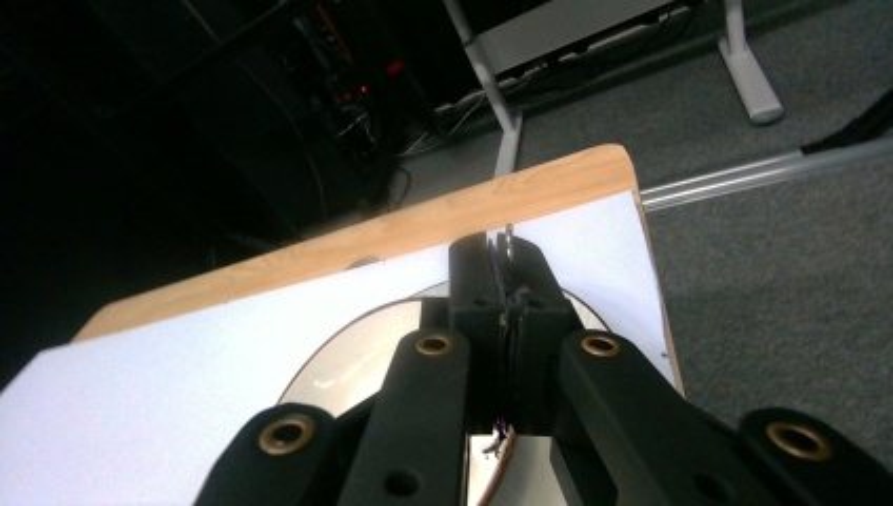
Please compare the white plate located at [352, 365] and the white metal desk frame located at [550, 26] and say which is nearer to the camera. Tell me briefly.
Going with the white plate.
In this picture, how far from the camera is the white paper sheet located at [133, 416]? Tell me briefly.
About 402 mm from the camera.
